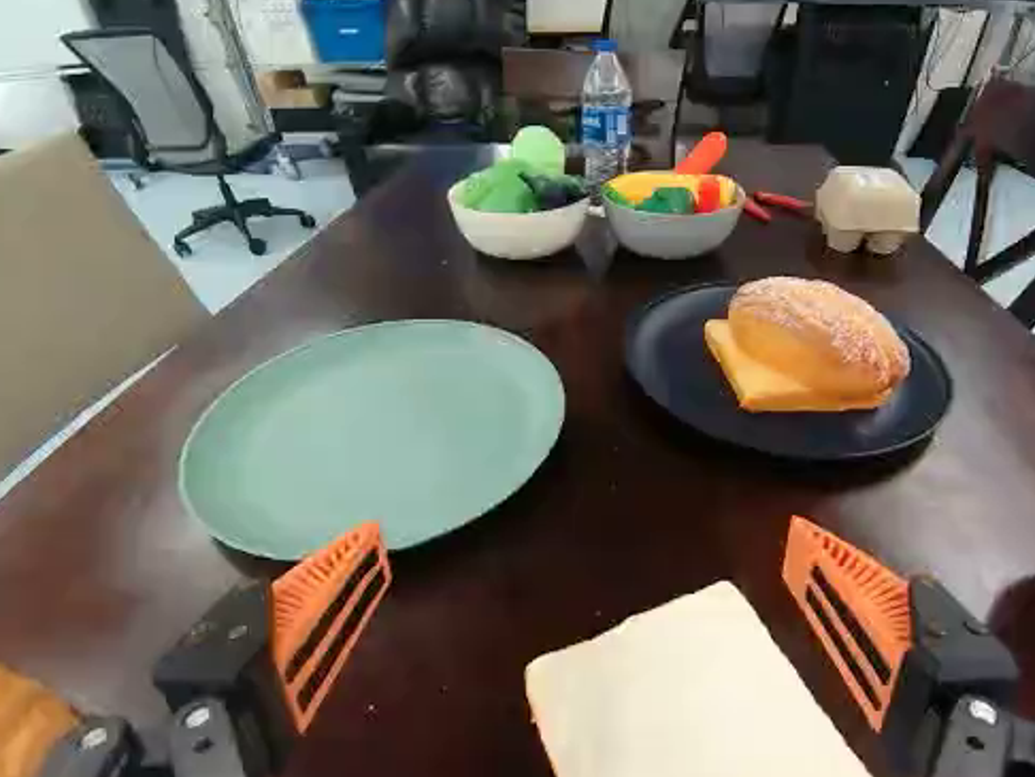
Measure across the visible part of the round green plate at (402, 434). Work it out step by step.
True size: about 25.3 cm
Opposite edges: (181, 457), (562, 418)
Apparent size = sqrt((562 - 181)^2 + (457 - 418)^2) = 383 px
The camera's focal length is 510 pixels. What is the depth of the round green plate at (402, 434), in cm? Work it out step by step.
Distance = focal length * true size / apparent size = 510 * 25.3 / 383 = 33.7 cm
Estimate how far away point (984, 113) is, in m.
0.703
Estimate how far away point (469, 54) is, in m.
2.354
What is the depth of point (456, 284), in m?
0.560
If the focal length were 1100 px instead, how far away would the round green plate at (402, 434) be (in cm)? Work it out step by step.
Distance = focal length * true size / apparent size = 1100 * 25.3 / 383 = 72.7 cm
